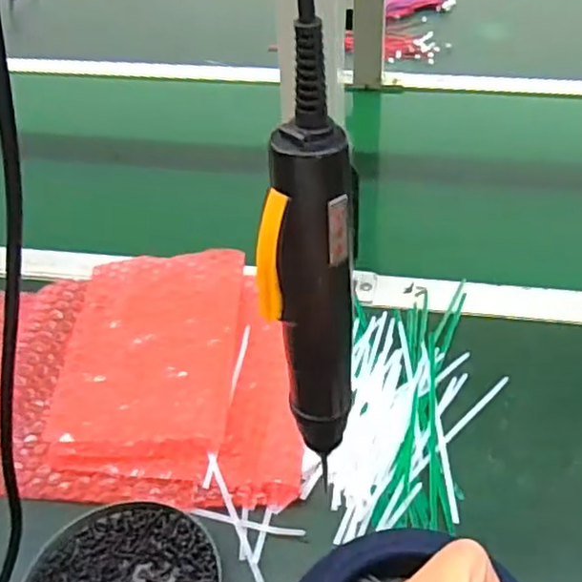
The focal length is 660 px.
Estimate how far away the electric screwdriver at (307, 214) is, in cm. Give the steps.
Edge pixels: (307, 22), (307, 447)
True size across the view ≈ 18.8 cm
Apparent size = 447 − 22 = 425 px
Depth = focal length × true size ÷ apparent size = 660 × 18.8 ÷ 425 = 29.2 cm
